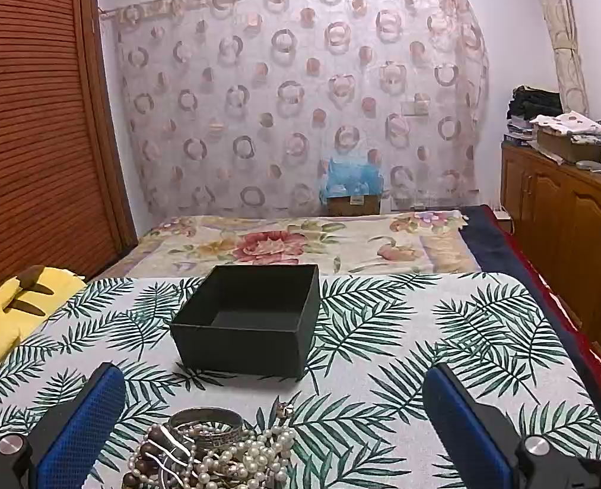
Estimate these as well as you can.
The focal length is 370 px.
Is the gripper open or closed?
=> The gripper is open, with its two fingers wide apart.
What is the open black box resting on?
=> The open black box is resting on a white cloth with a green leaf print.
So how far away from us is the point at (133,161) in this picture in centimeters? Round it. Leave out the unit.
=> 229
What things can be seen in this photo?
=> Box, beaded jewelry, leaf-print cloth, floral bedding, curtain, wooden cabinet, blue plastic bag, yellow item, gripper fingers.
